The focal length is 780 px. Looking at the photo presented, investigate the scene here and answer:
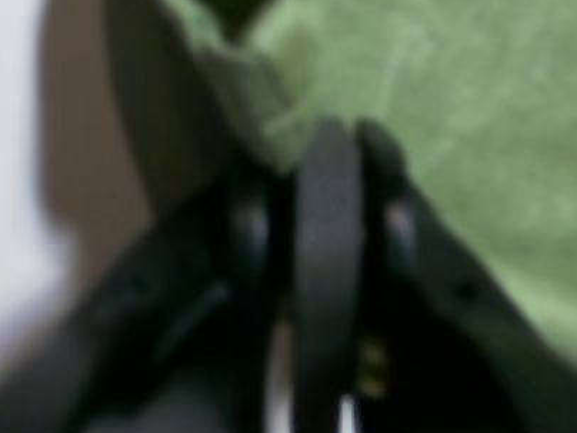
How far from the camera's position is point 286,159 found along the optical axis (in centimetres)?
10.7

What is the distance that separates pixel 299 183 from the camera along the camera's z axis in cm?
10.5

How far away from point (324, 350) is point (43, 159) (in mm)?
50

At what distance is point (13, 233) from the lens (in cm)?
11.4

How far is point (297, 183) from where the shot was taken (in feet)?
0.34

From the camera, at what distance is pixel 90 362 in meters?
0.08

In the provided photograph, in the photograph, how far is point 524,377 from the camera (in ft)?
0.24

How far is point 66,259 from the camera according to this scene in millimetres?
117

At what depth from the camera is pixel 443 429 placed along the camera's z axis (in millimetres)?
85

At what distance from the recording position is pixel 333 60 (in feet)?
0.40

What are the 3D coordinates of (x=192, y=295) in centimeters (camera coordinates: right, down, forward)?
(-1.1, 0.9, 8.7)

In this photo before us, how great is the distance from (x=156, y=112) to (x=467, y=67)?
0.171 feet

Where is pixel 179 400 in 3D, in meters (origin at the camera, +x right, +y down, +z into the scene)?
(-0.012, 0.021, 0.087)

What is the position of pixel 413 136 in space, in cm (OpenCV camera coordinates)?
(2.1, -1.3, 12.7)
